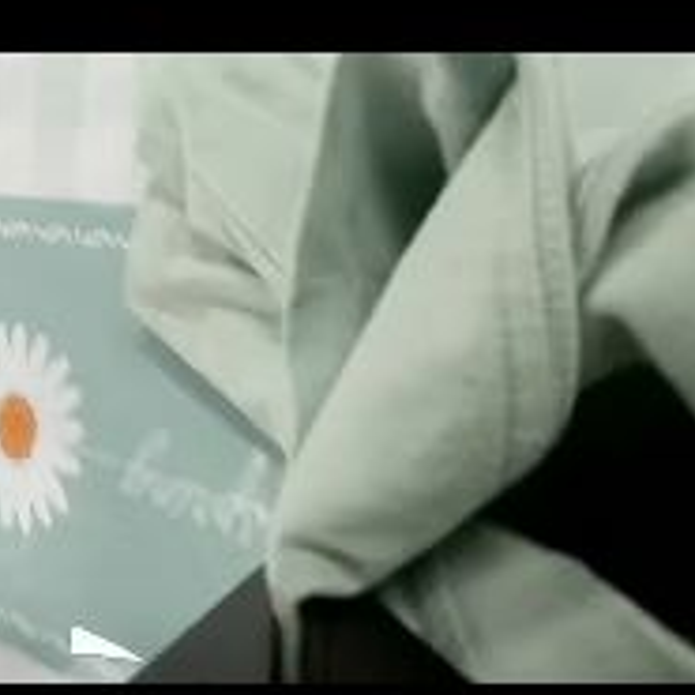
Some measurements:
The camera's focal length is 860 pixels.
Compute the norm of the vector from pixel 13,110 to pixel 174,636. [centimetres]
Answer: Approximately 33.6 centimetres.
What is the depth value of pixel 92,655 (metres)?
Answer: Somewhere near 0.487 metres.
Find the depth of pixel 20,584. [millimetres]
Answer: I'd say 523 millimetres.
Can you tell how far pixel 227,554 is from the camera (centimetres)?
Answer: It's about 43.4 centimetres away.
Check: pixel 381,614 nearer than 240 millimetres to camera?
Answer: Yes
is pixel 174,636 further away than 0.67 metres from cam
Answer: No
